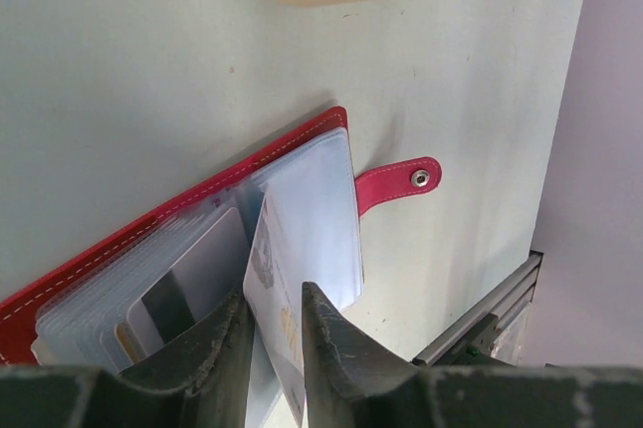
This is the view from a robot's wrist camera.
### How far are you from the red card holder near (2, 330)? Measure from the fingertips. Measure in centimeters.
Around 8.1 centimetres to the red card holder.

